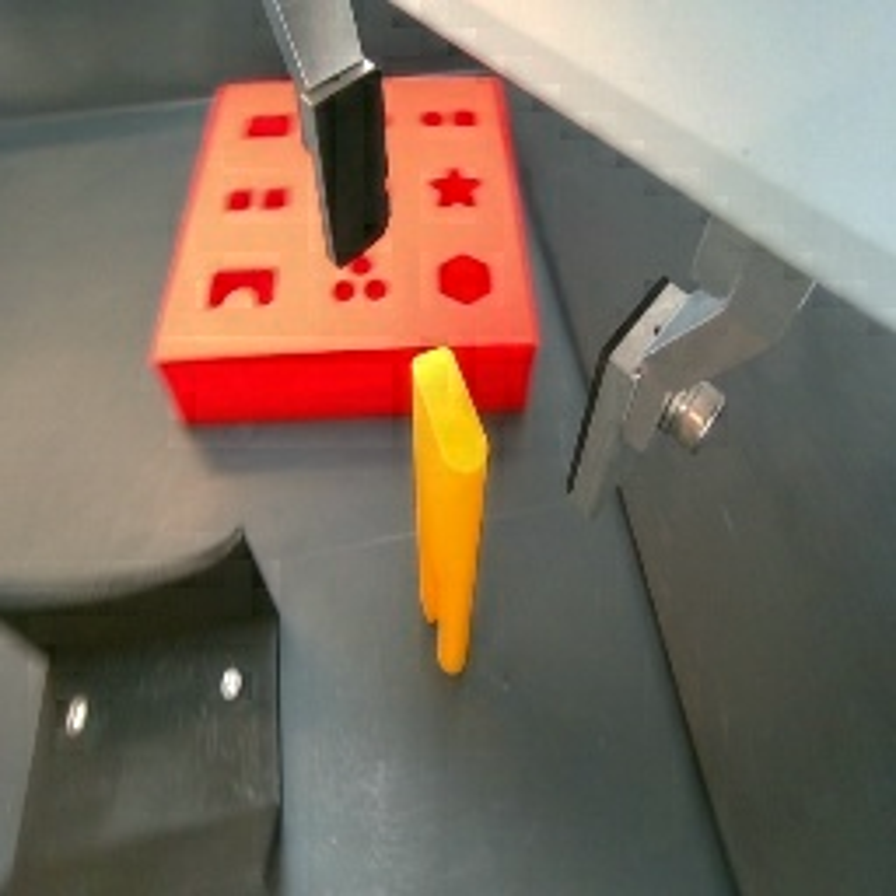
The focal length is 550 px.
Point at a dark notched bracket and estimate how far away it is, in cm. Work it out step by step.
Pixel: (155, 757)
Endpoints: (40, 715), (278, 715)
Size in pixels = 278 - 40 = 238 px
Physical size ≈ 11.9 cm
Distance from the camera = focal length × physical size / size in pixels = 550 × 11.9 / 238 = 27.5 cm
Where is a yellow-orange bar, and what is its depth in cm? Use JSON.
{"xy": [449, 435], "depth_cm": 17.4}
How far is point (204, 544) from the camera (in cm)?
32.3
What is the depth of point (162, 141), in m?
0.495
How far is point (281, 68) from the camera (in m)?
0.523
